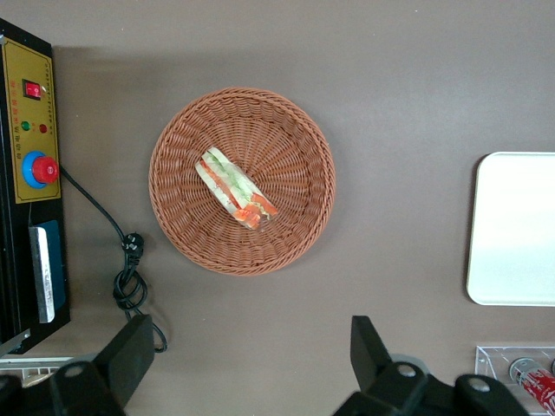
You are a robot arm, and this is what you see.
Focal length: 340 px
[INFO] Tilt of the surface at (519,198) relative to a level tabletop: 2 degrees
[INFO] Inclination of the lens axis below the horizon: 82 degrees
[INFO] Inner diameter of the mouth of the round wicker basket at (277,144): 27.3 centimetres
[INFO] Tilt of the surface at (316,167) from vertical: 28 degrees
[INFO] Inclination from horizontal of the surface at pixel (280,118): 61 degrees
